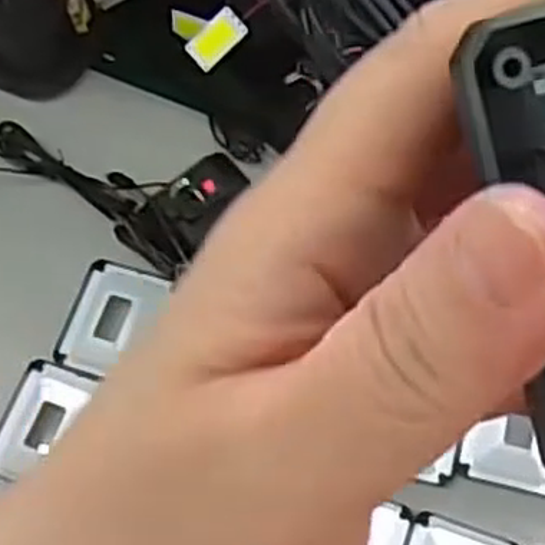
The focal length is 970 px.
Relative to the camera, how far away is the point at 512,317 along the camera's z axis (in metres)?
0.111

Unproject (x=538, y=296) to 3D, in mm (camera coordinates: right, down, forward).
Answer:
(30, 3, 109)

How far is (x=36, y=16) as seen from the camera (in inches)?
27.71

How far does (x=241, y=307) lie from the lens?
137mm

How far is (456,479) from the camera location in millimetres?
615

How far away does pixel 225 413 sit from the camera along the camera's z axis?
0.131m

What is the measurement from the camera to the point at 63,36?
29.12 inches

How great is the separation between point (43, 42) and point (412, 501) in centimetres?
42.5

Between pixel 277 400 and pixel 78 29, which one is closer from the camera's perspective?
pixel 277 400

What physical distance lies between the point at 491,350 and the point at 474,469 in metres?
0.525

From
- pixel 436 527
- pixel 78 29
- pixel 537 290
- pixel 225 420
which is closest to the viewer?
pixel 537 290

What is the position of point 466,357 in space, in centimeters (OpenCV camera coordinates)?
(2.3, 1.0, 11.4)

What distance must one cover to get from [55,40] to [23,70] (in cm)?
3.4

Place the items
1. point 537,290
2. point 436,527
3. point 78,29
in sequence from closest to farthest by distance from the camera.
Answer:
point 537,290
point 436,527
point 78,29

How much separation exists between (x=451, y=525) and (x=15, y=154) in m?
0.412

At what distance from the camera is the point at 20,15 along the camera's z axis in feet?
2.261

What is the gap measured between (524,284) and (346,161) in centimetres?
3.6

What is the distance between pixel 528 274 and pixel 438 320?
0.50 inches

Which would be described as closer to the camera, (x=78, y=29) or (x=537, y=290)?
(x=537, y=290)

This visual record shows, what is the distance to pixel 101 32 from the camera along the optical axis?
0.770m

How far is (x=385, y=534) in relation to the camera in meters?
0.606

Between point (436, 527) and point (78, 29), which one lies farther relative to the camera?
point (78, 29)

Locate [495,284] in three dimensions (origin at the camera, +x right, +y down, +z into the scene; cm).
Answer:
(2.6, 0.1, 11.1)
